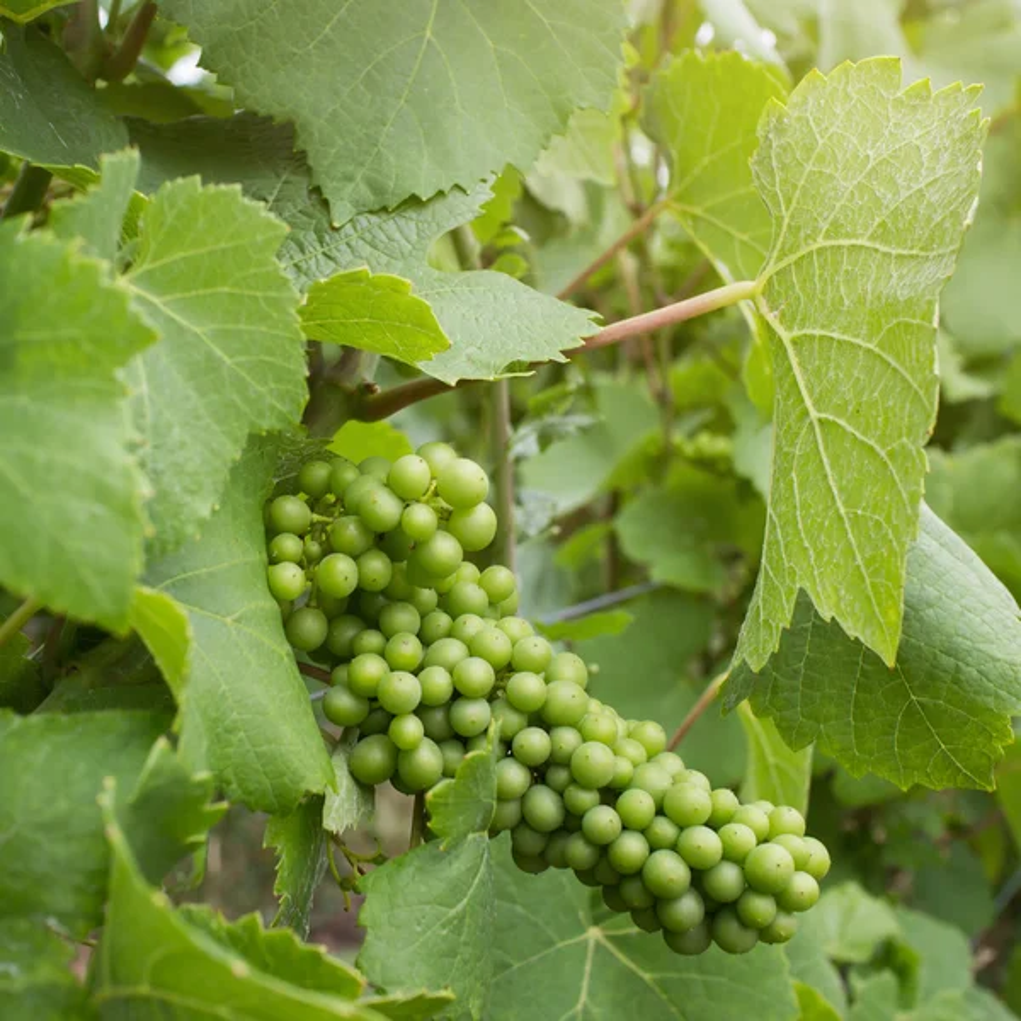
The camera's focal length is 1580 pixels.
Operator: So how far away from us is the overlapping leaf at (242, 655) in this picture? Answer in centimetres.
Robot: about 28.8 cm
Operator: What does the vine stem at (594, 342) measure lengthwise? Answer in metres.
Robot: about 0.093 m
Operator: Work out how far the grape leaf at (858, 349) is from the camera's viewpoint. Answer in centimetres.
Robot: about 32.4 cm
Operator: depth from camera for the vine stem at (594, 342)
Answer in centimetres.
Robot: about 34.1 cm
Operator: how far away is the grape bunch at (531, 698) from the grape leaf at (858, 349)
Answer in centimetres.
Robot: about 9.8 cm
